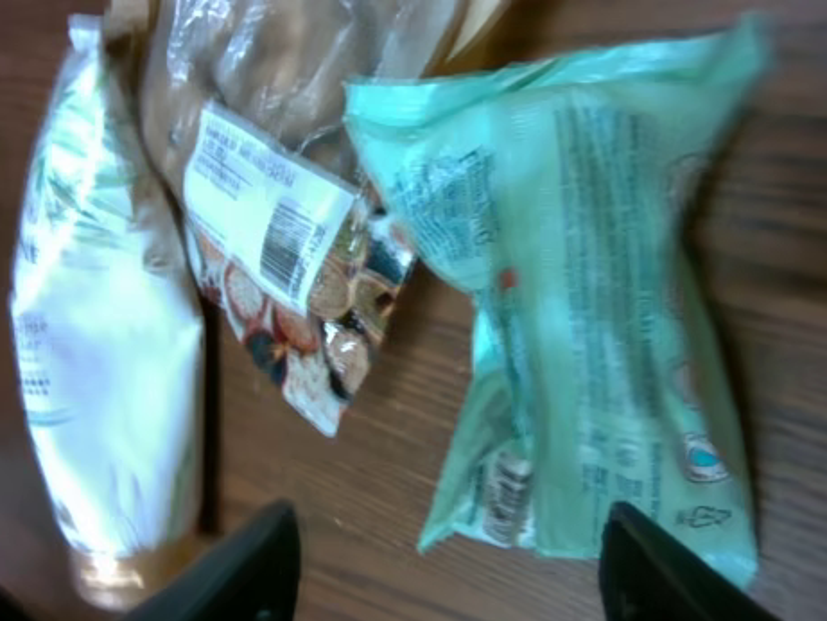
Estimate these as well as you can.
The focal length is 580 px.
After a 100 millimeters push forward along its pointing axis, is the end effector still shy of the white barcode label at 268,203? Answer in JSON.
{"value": false}

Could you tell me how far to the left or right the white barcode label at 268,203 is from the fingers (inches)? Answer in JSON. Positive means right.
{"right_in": -1.9}

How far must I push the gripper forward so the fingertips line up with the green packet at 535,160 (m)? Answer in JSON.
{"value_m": 0.039}

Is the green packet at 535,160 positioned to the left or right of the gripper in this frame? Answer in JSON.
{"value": "right"}

